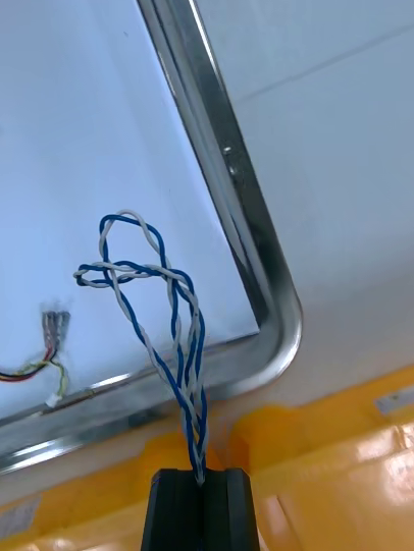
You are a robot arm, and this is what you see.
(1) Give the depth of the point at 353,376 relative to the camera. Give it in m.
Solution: 0.248
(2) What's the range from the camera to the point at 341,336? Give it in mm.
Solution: 242
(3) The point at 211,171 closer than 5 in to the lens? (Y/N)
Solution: N
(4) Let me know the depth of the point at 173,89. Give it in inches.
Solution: 8.3
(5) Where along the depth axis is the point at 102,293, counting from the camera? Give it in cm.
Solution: 23.3
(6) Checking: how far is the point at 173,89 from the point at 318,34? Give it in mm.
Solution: 78
